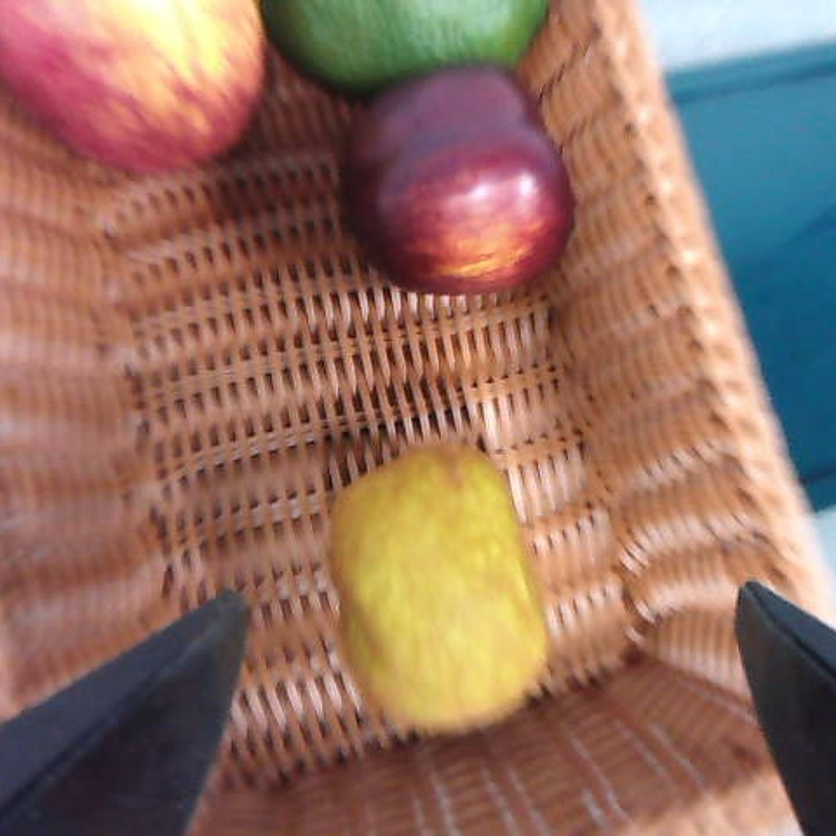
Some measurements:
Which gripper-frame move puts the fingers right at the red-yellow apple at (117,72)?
Left 9.3 centimetres, up 8.2 centimetres, forward 10.6 centimetres.

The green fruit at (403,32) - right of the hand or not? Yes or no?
No.

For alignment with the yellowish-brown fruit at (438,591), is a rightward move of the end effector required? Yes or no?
No.

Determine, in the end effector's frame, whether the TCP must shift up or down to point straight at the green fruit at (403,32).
Up.

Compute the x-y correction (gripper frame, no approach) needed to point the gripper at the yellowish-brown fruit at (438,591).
Left 1.4 centimetres, down 3.3 centimetres.

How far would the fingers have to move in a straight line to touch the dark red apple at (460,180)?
12.1 centimetres.

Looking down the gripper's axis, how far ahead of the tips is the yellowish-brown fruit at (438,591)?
5.6 centimetres.

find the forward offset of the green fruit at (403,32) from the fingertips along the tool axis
13.8 centimetres.

